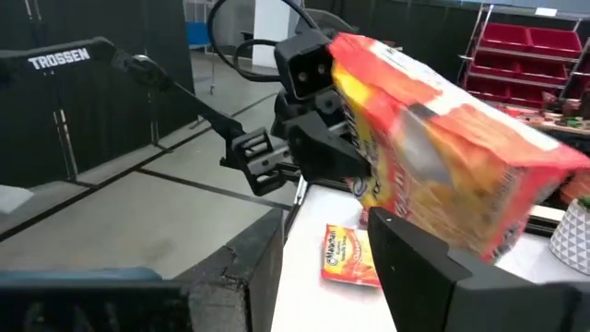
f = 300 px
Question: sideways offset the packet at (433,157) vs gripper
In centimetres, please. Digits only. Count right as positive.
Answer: 4.1

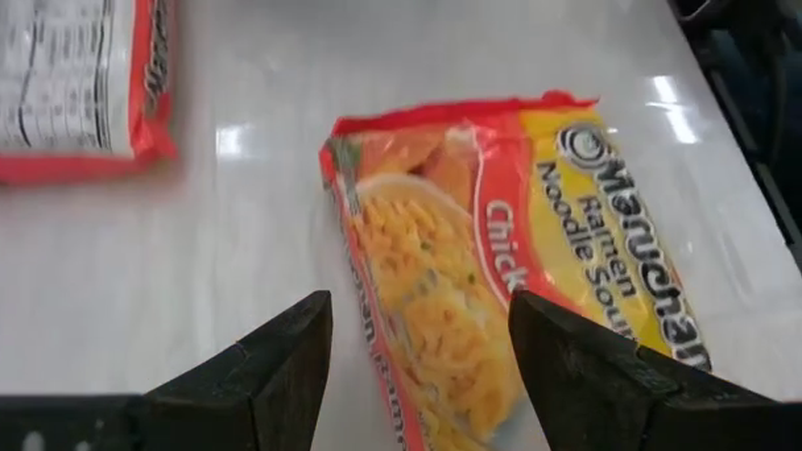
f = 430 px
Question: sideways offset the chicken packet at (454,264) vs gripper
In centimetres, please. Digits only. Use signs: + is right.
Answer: 1.1

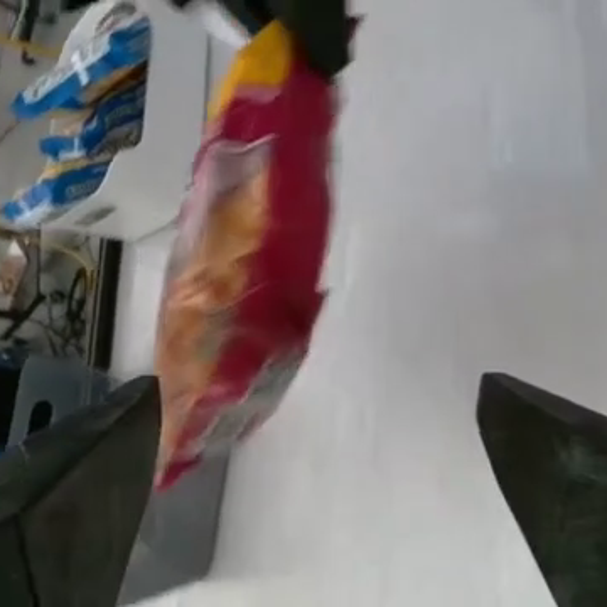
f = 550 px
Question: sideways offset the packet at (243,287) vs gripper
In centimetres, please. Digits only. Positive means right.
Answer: -1.8

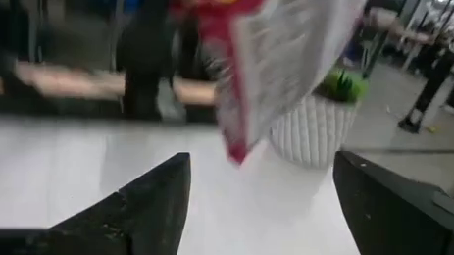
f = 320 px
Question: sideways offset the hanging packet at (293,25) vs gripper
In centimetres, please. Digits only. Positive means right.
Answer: 1.6

